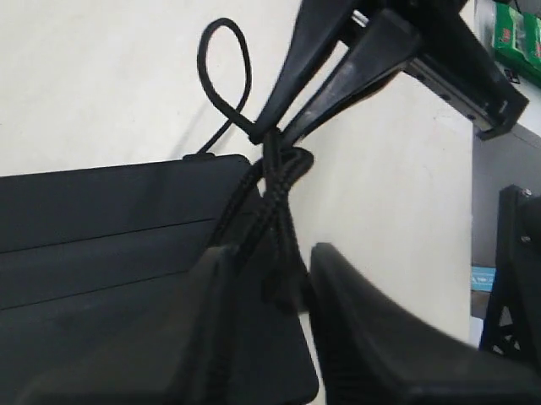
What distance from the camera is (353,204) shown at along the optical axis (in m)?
0.485

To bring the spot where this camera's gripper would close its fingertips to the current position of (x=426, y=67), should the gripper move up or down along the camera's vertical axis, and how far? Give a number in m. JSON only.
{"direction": "up", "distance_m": 0.087}

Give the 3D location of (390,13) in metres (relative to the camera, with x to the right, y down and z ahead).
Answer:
(0.051, -0.072, 0.176)

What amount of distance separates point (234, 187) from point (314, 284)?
258 millimetres

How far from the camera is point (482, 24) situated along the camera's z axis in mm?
916

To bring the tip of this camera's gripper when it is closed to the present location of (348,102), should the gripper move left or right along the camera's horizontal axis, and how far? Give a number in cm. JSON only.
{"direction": "right", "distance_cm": 3.4}

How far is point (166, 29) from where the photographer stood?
1.681ft

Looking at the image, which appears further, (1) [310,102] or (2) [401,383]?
(1) [310,102]

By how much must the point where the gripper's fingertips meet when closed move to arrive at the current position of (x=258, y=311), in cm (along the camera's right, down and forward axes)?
(-1.0, 6.8, 20.6)

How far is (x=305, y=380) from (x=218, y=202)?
155 millimetres

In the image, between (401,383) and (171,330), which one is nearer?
(401,383)

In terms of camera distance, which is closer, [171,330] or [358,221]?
[171,330]

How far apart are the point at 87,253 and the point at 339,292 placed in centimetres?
25.7

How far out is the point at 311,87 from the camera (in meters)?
0.549

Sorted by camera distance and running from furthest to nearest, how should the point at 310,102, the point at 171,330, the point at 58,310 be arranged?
the point at 58,310 → the point at 310,102 → the point at 171,330

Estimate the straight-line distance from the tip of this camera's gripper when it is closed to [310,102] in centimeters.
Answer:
9.0

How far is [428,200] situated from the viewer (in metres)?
0.529

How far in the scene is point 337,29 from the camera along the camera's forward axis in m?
0.180

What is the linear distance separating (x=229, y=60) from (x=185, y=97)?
88mm

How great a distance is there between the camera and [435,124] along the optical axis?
1.972ft

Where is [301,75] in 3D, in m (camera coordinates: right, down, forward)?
(0.014, -0.046, 0.178)

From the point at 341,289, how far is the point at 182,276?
0.802 ft

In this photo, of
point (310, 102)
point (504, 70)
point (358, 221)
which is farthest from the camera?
point (504, 70)

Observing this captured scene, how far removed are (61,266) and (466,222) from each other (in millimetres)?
465

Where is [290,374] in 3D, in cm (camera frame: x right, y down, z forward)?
(1.6, 14.4, 31.6)

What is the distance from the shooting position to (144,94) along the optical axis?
0.458 meters

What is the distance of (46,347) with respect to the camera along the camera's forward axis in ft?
0.867
